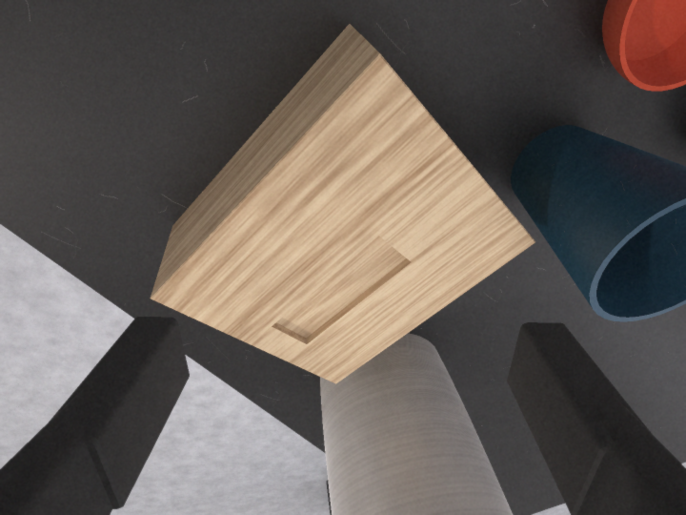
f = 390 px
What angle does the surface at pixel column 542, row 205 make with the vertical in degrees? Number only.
7
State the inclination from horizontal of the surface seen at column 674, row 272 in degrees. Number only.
83
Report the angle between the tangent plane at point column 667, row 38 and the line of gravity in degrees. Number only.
90
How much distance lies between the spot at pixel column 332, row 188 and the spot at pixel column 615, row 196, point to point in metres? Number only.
0.115
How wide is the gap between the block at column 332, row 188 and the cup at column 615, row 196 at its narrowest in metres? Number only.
0.009
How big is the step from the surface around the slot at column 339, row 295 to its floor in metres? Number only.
0.004
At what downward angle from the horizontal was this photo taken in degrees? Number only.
50
